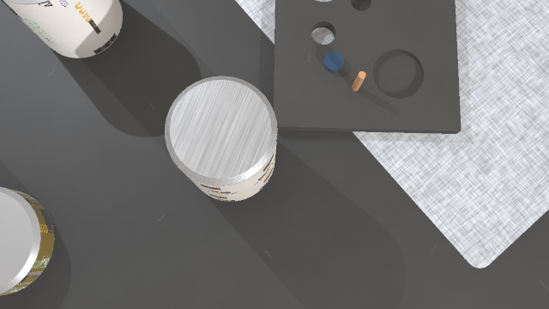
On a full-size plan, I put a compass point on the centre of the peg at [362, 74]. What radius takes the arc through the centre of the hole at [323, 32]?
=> 0.056 meters
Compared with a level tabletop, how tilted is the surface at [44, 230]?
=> 89 degrees
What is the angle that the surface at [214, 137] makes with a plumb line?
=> 90 degrees
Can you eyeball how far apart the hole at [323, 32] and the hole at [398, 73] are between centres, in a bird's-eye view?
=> 0.073 meters
